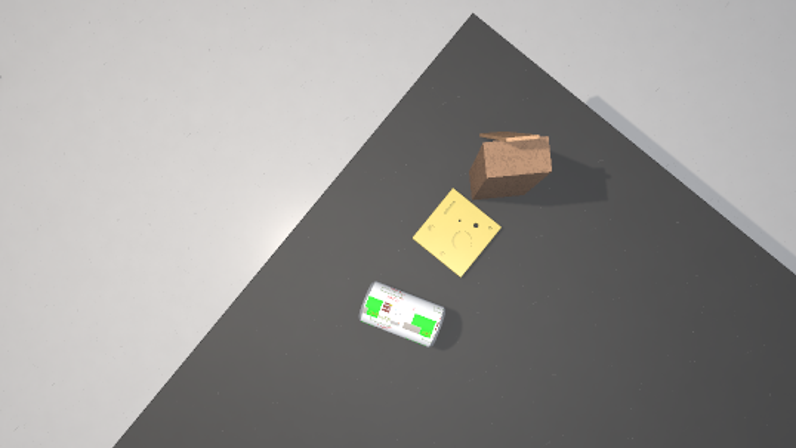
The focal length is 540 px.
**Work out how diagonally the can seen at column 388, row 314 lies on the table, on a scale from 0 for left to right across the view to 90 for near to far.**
21°

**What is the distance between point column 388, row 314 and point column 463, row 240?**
0.176 meters

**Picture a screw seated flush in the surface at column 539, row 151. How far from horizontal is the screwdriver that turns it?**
90°

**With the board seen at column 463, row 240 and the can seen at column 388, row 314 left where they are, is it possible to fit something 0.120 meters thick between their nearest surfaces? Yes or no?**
no

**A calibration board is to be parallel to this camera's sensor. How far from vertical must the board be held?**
83°

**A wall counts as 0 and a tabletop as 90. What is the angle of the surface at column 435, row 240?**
89°

